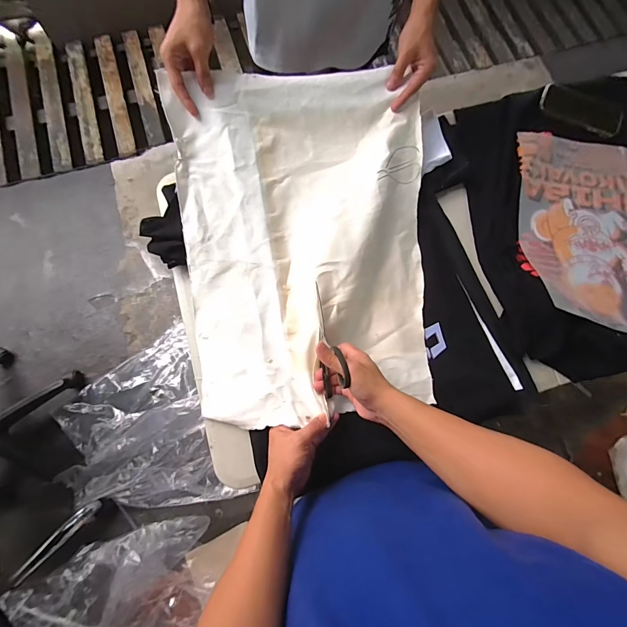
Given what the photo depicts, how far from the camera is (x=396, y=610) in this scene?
0.228m

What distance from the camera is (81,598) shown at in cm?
103.0

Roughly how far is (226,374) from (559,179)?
0.787m

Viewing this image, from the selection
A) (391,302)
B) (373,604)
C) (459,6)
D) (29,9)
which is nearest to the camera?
(373,604)

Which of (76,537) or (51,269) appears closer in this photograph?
(76,537)

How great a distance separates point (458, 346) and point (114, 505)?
1305 mm

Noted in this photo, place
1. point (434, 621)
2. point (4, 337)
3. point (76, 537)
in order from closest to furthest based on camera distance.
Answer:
point (434, 621) → point (76, 537) → point (4, 337)

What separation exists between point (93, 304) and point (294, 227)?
1235 millimetres

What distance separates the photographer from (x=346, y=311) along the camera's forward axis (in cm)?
56.0

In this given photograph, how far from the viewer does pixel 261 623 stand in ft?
1.068

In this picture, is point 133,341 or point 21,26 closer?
point 133,341

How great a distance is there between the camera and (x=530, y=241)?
2.212 ft

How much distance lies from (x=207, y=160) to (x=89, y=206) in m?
1.299

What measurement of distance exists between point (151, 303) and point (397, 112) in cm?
118.5

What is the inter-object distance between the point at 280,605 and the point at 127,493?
1141mm

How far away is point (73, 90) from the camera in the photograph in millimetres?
1776

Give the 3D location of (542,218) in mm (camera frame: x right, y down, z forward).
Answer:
(470, -195, 692)

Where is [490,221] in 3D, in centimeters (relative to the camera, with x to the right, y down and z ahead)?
(35.1, -18.2, 66.8)

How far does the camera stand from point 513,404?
0.579 metres

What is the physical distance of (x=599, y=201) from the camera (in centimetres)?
71.3

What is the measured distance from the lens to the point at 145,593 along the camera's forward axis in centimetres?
111.4

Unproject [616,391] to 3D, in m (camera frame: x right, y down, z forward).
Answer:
(1.264, 0.324, 1.403)
